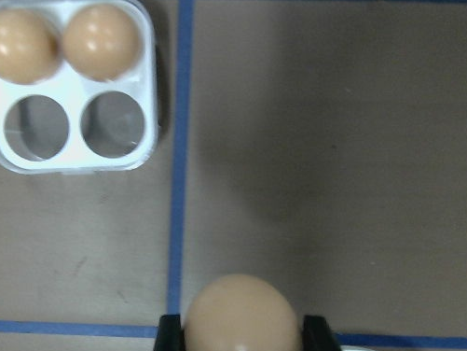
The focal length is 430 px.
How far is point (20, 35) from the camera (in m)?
0.222
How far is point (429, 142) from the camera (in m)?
0.282
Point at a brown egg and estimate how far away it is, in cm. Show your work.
Location: (244, 349)
Opposite edges: (185, 346), (301, 346)
Apparent size = 301 - 185 = 116 px
Actual size ~ 3.7 cm
Distance = focal length * actual size / apparent size = 430 * 3.7 / 116 = 13.7 cm
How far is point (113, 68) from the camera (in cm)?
22.7
